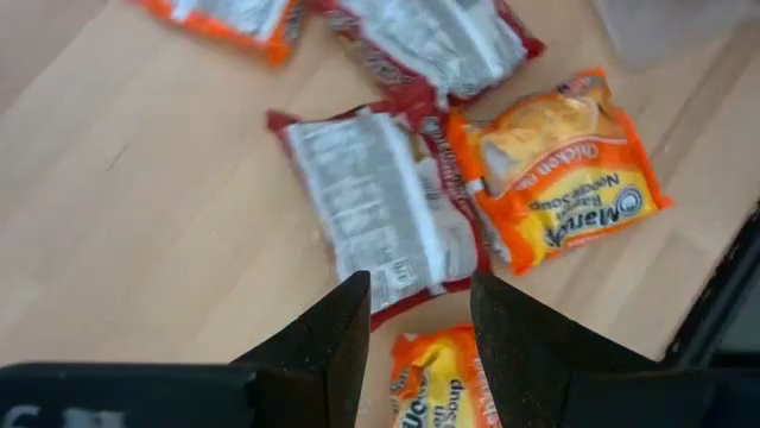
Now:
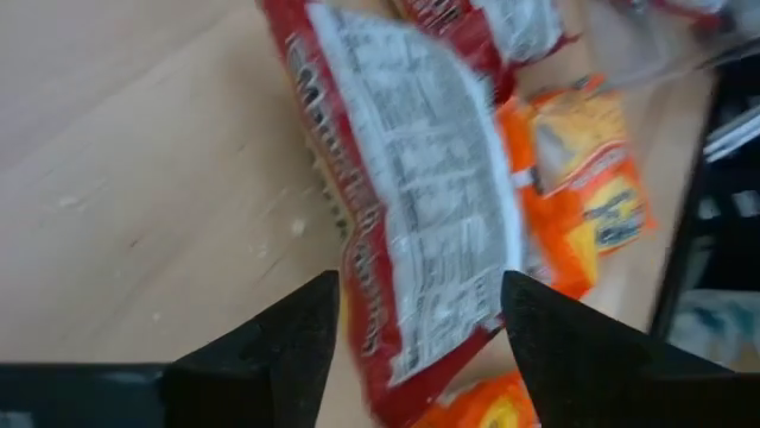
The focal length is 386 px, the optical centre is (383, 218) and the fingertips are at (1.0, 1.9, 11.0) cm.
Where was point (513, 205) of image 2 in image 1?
[428, 215]
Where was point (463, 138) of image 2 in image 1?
[376, 181]
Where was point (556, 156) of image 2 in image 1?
[501, 166]
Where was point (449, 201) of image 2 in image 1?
[362, 221]
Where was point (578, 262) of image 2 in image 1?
[528, 246]
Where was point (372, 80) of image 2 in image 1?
[318, 160]
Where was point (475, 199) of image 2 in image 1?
[385, 216]
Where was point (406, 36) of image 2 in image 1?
[345, 125]
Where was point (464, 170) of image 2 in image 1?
[375, 200]
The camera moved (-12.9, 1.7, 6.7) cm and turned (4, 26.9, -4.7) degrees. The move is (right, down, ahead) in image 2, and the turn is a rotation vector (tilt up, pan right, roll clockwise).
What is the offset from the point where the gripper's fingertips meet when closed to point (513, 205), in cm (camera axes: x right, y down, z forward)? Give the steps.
In image 1: (428, 215)
Lens distortion: small
With the camera's turn undone = (428, 215) rotated by (-4, -26.9, 4.7) degrees = (240, 239)
Parallax in x = 240 - 513 = -273 px
Pixels from centre = 240 - 383 = -143 px
Depth = (focal length * move right - pixels from centre * move ahead) / parallax = (386 * (-12.9) - (-143) * 6.7) / (-273) = (-4979.4 - (-958.1)) / (-273) = -4021.3 / (-273) = 14.7 cm
Right of the camera = (x - centre x) * depth / focal length = (513 - 383) * 14.7 / 386 = 5.0 cm
Down from the camera = (y - centre y) * depth / focal length = (205 - 218) * 14.7 / 386 = -0.5 cm
From the fingertips = (right, down, depth) - fingertips = (5.0, -0.5, 14.7) - (1.0, 1.9, 11.0) = (4.0, -2.4, 3.7) cm
Is that point where the fingertips would close? no
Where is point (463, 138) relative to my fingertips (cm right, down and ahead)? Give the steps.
In image 1: (376, 181)
Lens distortion: small
With the camera's turn undone = (376, 181) rotated by (-4, -26.9, 4.7) degrees = (181, 197)
Parallax in x = 181 - 463 = -282 px
Pixels from centre = 181 - 383 = -202 px
Depth = (focal length * move right - pixels from centre * move ahead) / parallax = (386 * (-12.9) - (-202) * 6.7) / (-282) = (-4979.4 - (-1353.4)) / (-282) = -3626 / (-282) = 12.9 cm
Right of the camera = (x - centre x) * depth / focal length = (463 - 383) * 12.9 / 386 = 2.7 cm
Down from the camera = (y - centre y) * depth / focal length = (138 - 218) * 12.9 / 386 = -2.7 cm
From the fingertips = (right, down, depth) - fingertips = (2.7, -2.7, 12.9) - (1.0, 1.9, 11.0) = (1.7, -4.6, 1.9) cm
Is that point where the fingertips would close? no
